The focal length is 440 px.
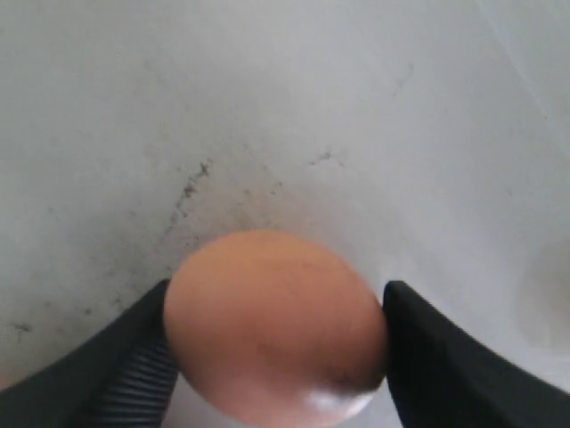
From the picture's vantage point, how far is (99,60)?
0.363 feet

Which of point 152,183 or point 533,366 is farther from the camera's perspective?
point 533,366

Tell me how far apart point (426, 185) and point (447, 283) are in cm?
3.2

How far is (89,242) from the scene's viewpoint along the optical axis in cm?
11.8

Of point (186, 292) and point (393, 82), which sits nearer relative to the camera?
point (186, 292)

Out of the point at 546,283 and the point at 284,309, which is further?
the point at 546,283

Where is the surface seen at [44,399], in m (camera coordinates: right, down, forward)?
(-0.037, 0.031, 0.068)

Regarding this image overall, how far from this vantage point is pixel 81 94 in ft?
0.365

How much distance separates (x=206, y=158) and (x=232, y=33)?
0.109ft

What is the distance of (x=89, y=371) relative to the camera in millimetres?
76

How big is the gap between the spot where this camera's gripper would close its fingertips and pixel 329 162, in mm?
43

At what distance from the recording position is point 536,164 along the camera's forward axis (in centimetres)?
13.4

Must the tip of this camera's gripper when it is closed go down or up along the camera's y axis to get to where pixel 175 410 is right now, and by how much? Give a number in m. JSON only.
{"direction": "down", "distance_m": 0.032}

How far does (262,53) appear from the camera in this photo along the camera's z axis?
0.384 feet

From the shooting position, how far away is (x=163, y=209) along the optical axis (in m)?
0.119

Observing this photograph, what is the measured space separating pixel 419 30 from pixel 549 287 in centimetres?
9.1

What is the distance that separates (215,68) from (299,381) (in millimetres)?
79

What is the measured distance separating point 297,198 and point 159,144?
40mm

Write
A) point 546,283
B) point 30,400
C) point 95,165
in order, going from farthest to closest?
point 546,283, point 95,165, point 30,400

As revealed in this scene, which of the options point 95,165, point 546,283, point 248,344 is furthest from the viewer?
point 546,283

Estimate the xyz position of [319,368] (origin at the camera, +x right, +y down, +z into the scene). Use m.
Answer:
(0.007, 0.036, 0.090)

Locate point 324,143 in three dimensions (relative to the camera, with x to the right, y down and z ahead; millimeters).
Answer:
(12, -14, 124)

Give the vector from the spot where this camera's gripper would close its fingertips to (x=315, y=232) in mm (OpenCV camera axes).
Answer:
(10, -21, 8)

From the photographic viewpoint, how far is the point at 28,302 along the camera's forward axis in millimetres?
118

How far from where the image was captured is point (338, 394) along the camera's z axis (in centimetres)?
9.3

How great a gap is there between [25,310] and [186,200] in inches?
2.04

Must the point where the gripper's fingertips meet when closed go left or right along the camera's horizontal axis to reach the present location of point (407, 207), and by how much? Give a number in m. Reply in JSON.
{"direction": "right", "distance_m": 0.038}
